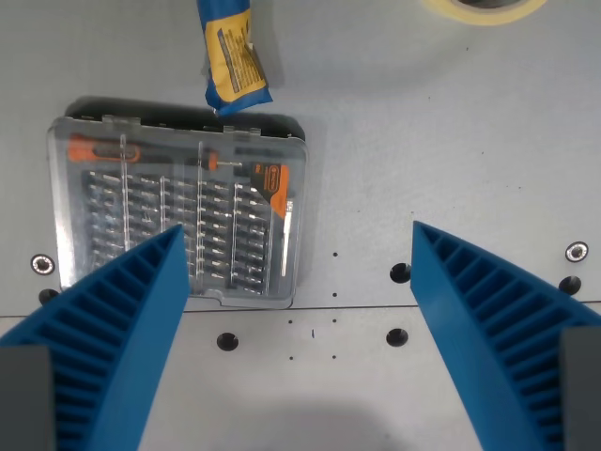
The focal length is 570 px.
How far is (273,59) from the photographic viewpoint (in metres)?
0.377

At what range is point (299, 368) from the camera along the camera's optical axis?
479 mm

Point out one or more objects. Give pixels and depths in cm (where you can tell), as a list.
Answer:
- clear plastic screwdriver-bit case (178, 211)
- blue bag (234, 56): 34.5 cm
- grey table (422, 141): 40.1 cm

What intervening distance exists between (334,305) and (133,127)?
20.5 cm

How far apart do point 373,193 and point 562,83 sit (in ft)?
0.479

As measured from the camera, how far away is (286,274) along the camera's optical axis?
0.419 metres

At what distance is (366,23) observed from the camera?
0.368 m

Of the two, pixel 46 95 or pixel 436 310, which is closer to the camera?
pixel 436 310

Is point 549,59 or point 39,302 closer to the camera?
point 549,59

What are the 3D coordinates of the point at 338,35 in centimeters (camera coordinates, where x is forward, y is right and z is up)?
(37.1, 2.3, 12.8)

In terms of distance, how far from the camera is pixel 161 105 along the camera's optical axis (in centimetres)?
38.8

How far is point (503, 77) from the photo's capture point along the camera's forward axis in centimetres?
38.4

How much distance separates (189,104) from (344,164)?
115mm

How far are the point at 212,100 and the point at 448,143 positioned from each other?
0.166 meters

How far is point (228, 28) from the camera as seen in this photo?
1.106 ft

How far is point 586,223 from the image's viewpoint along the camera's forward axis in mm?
430

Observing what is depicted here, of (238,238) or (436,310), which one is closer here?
(436,310)

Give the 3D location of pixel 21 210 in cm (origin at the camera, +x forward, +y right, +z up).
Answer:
(41.6, -20.5, 1.5)
